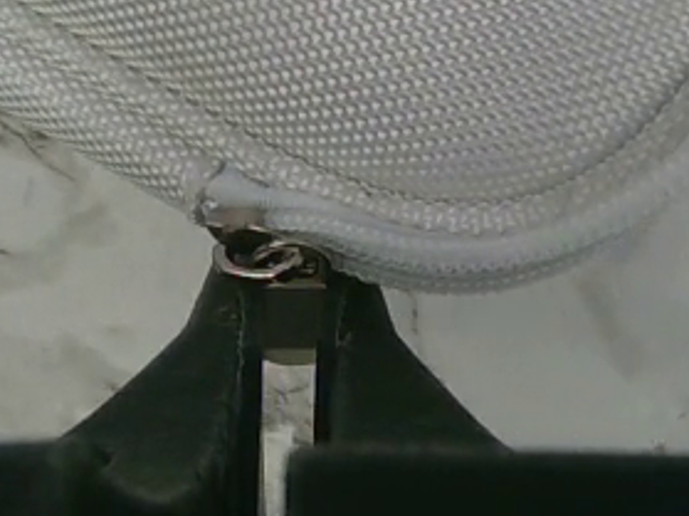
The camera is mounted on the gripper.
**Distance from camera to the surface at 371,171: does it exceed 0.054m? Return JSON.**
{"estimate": true}

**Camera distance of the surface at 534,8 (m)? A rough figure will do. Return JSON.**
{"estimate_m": 0.11}

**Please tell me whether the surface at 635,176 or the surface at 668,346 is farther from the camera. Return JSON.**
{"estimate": "surface at 668,346"}

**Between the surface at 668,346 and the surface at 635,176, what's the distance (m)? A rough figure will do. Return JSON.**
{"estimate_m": 0.10}

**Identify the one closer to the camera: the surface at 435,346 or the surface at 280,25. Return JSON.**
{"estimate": "surface at 280,25"}

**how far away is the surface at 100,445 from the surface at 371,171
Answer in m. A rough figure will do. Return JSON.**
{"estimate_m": 0.05}

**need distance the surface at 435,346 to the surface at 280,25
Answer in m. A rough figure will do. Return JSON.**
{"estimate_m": 0.12}

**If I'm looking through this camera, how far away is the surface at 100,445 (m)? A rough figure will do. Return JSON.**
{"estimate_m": 0.08}

